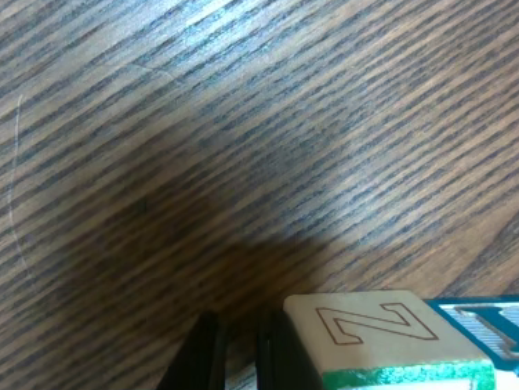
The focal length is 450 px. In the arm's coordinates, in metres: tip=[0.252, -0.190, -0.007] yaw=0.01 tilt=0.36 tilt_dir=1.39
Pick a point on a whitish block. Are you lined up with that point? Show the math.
Whitish block: at (405, 372)
Going straight down, the gripper lands at: (231, 325)
Gap right in the image ≈ 0.026 m
Gap up in the image ≈ 0.005 m, ignoring height (the point only appears below the landing spot because of the viewpoint)
Image right, in the arm's axes = (cos(yaw), sin(yaw)) = (cos(0.01), sin(0.01)) = (1.000, 0.010)
Image up, in the arm's axes = (-sin(yaw), cos(yaw)) = (-0.010, 1.000)
Move = gap right × image right + gap up × image up = 0.026 × (1.000, 0.010) + 0.005 × (-0.010, 1.000) = (0.026, 0.005) m
Target = tip + move = (0.252, -0.190) + (0.026, 0.005) = (0.278, -0.185) m
Length of the move = √(0.026² + 0.005²) = 0.026 m
Lined up (within 0.02 m)? 0.026 ≥ 0.02, so no
